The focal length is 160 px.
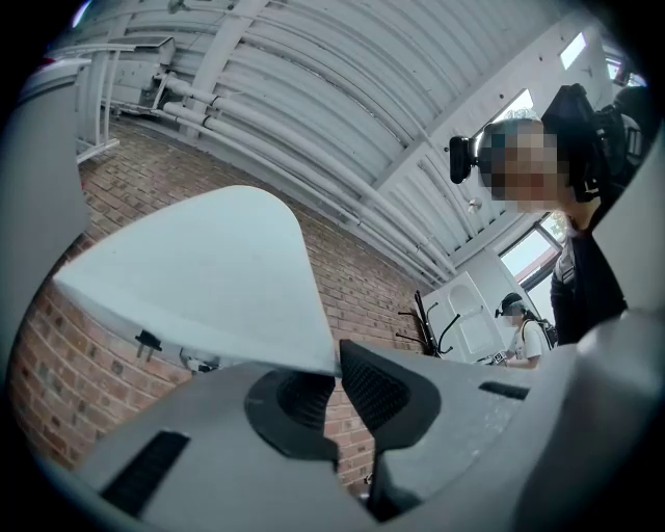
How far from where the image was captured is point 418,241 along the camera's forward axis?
1649 millimetres

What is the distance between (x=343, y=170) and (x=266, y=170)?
2.184 ft

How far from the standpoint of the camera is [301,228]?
109.5cm

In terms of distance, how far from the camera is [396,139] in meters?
1.215

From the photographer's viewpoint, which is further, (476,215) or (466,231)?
(466,231)

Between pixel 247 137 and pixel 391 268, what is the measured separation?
5.773ft

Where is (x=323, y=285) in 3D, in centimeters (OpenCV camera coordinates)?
(-6.0, 12.3, 89.5)

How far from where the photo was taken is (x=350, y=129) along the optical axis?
1.165m

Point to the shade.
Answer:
(208, 270)

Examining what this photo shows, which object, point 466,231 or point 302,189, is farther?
point 466,231

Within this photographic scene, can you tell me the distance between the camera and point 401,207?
5.718 ft

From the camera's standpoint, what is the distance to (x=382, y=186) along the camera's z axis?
1388 mm

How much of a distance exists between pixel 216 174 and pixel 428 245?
6.909 feet

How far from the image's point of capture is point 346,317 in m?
0.854

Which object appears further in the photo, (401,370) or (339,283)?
(339,283)

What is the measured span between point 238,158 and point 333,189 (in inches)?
33.82

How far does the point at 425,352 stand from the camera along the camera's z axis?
1112mm

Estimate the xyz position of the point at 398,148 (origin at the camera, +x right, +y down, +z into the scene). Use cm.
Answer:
(63.2, -114.2, 127.2)
